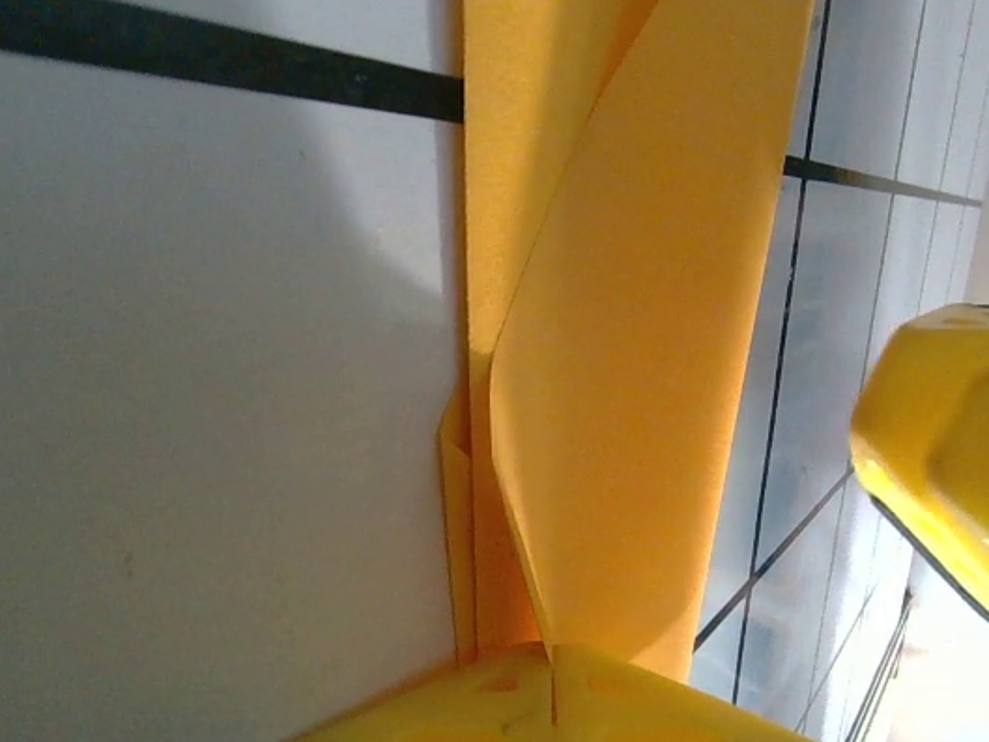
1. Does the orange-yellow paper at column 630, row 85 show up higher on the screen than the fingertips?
Yes
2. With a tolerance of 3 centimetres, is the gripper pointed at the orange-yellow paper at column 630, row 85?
No
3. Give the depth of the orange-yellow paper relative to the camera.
Approximately 8.9 centimetres
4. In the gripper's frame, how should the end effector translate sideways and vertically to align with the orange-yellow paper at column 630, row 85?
Right by 1.0 centimetres; up by 6.8 centimetres
